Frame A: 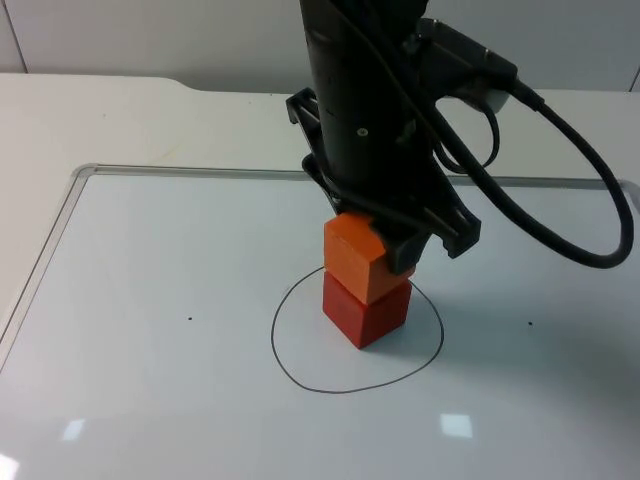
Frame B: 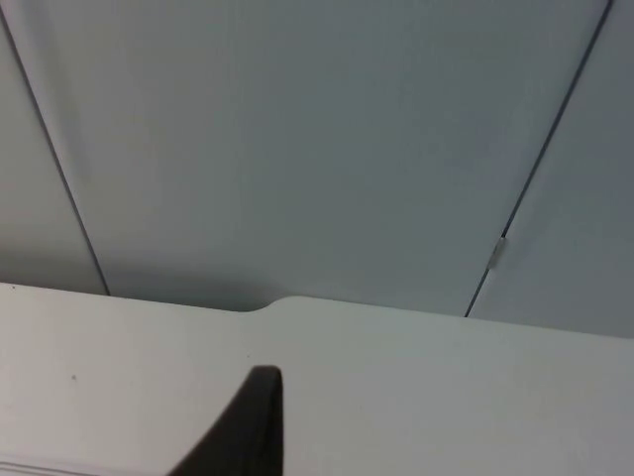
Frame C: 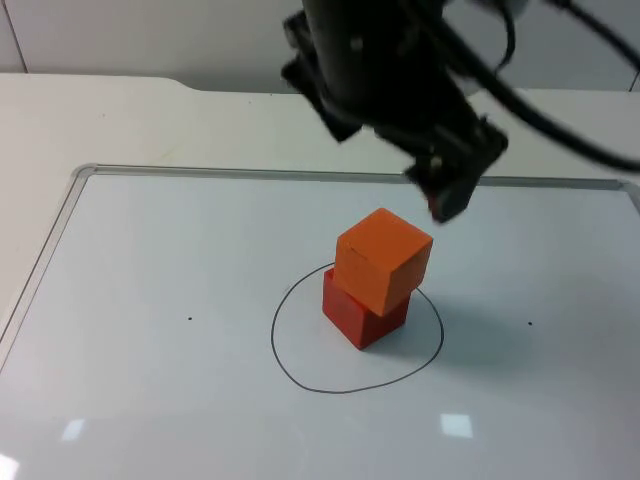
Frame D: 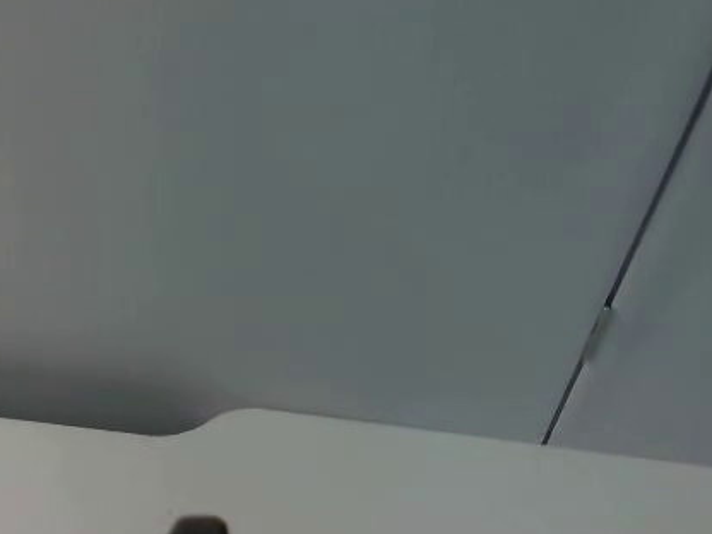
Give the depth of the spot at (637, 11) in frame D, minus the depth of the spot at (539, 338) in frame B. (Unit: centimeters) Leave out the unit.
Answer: -22.2
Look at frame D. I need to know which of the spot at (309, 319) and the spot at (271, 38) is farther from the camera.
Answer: spot at (309, 319)
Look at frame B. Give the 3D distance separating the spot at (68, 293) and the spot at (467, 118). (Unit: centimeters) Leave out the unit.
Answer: 45.2
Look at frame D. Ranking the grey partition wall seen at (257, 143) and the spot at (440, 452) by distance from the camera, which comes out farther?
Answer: spot at (440, 452)
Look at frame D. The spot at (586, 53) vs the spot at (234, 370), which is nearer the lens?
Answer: spot at (586, 53)
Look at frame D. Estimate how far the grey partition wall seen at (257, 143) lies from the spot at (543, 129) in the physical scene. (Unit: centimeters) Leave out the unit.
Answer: 12.9
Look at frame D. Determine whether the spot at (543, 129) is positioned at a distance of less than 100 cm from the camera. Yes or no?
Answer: Yes
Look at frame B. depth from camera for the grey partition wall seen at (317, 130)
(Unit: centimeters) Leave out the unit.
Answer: 47.4
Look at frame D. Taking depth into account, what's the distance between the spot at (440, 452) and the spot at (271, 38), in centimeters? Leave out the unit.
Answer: 30.7
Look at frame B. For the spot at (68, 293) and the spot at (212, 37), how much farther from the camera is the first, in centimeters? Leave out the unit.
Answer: 23.2
